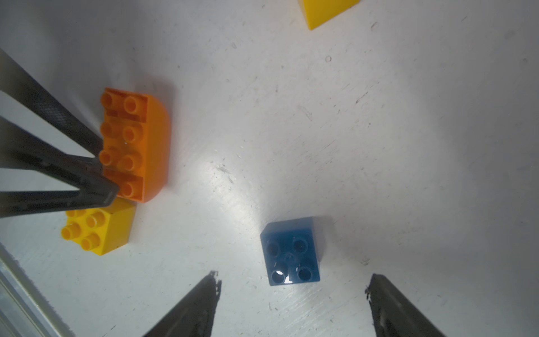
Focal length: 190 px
- Which way should I jog the tool to line it up with the yellow brick seen at (x=98, y=228), left or right?
- Left
- how far do the fingers have to go forward to get to the glossy studded blue square seen at (x=287, y=238)
(in cm)
- ~2.0 cm
- what's the forward distance to the yellow brick seen at (x=98, y=228) from the fingertips along the approach axis
(in cm)
- ~3.6 cm
- what's the in-plane offset to the glossy studded blue square seen at (x=287, y=238) from the tool tip's line
(in cm)
- Right by 0.1 cm, up by 0.8 cm
